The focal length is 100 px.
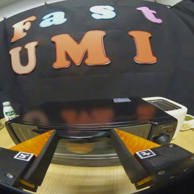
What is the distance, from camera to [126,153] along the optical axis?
9.0 cm

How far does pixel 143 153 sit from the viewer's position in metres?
0.076

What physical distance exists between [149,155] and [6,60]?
105.8cm

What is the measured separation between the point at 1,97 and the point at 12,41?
1.847 feet

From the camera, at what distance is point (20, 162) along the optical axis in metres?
0.047

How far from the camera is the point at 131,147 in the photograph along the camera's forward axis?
0.322 ft

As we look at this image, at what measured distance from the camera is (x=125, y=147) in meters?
0.099

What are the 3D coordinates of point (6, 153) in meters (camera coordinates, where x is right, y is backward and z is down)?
(-0.082, -0.048, 0.053)

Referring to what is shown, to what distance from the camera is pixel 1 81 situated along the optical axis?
21.95 inches

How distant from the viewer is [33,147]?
0.083 meters

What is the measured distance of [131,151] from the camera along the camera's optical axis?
9.0cm

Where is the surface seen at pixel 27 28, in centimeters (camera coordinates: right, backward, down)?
(-57.4, -54.5, -67.8)

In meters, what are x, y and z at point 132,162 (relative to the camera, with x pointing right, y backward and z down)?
(0.039, -0.073, 0.059)

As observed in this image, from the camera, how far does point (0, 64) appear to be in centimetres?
51.4

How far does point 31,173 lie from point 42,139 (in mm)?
66
